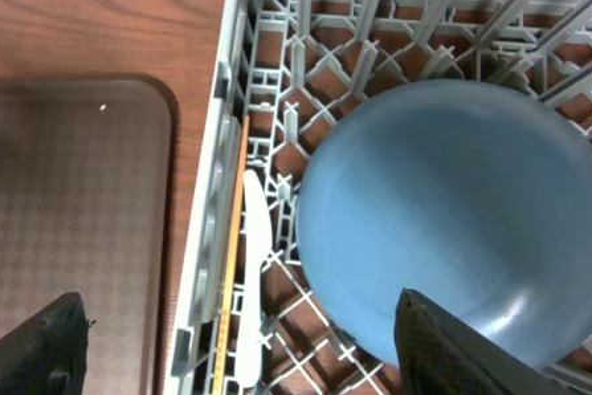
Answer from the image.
**Question:** Along the approach axis, how far is the blue plate near column 461, row 206 ahead of the jaws (inches)?
**Answer:** 5.4

**Question:** What's the approach distance from the fingertips to the dark brown serving tray near column 43, row 229 (inches)?
**Answer:** 10.6

**Question:** For the dark brown serving tray near column 43, row 229, what's the left/right correction for the gripper (inches)?
**Answer:** left: 7.5

**Question:** need to line the fingers up with the blue plate near column 461, row 206, which way, left or right?
**Answer:** right

